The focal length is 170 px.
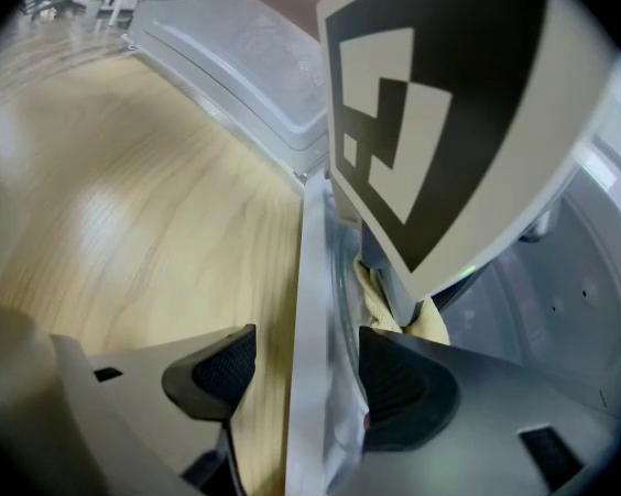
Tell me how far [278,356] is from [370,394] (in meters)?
0.082

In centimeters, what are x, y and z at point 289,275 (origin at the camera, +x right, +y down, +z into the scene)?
(-2.1, 2.7, 16.2)

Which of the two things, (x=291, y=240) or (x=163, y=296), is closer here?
(x=163, y=296)

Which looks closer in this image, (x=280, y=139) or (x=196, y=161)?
(x=196, y=161)

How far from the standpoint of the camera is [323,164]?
20.0 centimetres

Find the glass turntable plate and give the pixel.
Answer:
[346, 327]

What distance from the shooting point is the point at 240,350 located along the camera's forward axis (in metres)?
0.060

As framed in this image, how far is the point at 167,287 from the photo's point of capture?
0.253 feet

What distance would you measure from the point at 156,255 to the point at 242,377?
8.4 cm

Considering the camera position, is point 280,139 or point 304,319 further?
point 280,139

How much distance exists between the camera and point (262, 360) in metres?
0.107

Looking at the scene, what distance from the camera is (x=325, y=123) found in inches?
6.59

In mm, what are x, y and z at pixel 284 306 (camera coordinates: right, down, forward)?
(-23, 53, 144)

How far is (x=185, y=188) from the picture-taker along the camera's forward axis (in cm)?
10.4

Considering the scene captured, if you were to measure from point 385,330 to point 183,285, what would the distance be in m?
0.113

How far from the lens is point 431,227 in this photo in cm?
3.2

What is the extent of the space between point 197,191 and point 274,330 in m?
0.129

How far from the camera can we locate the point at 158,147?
90mm
